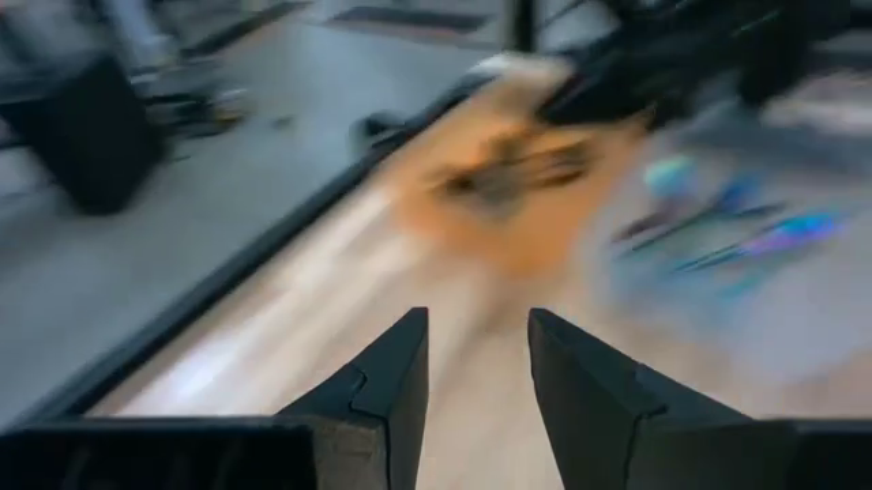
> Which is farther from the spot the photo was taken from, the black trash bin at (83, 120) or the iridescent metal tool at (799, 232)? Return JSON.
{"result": "black trash bin"}
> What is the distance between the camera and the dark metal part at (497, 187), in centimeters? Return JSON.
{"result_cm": 49.8}
